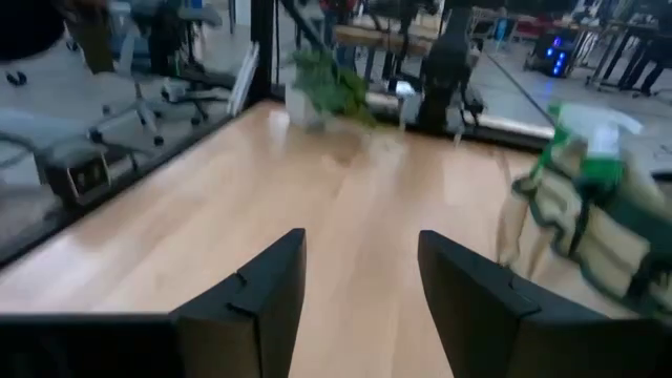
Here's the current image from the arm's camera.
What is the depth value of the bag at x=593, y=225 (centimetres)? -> Measured from the camera, the bag at x=593, y=225 is 23.6 centimetres away.
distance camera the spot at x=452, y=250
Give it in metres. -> Relative to the camera, the spot at x=452, y=250 sits at a depth of 0.088 metres.
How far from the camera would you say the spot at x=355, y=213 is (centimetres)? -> From the viewpoint of this photo, the spot at x=355, y=213 is 41.0 centimetres away.
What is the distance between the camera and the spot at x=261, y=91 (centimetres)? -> Looking through the camera, the spot at x=261, y=91 is about 71.1 centimetres away.
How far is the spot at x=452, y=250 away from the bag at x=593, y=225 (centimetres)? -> distance from the spot at x=452, y=250 to the bag at x=593, y=225 is roughly 21.1 centimetres
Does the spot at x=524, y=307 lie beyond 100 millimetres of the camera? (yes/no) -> No.
